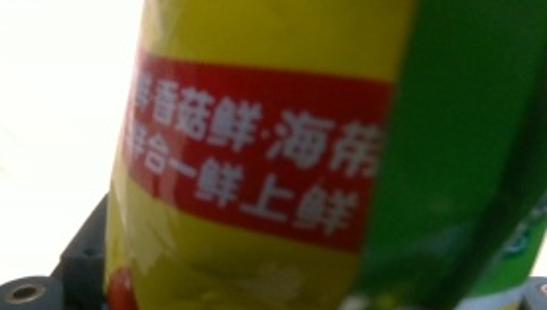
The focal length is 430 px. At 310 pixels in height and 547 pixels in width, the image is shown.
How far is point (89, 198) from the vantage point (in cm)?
23.5

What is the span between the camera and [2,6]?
1.279 ft

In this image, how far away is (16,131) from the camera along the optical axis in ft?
0.838

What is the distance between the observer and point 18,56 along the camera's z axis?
329mm

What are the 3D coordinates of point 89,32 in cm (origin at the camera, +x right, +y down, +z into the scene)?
(-18.5, -12.3, 42.0)

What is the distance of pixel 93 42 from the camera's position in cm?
40.5

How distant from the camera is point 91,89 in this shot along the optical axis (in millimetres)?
333

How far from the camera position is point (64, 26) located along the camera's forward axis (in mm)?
407

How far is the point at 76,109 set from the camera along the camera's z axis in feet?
0.992

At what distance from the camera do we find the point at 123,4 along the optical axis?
0.520m
